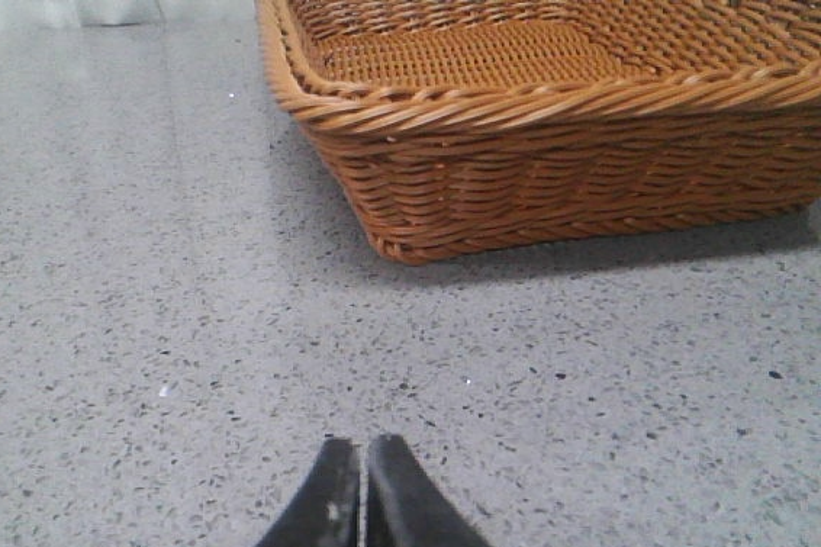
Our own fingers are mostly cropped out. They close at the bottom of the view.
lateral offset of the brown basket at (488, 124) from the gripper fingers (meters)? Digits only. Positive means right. +0.038
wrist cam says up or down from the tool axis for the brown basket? up
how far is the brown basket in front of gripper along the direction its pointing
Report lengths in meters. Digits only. 0.108
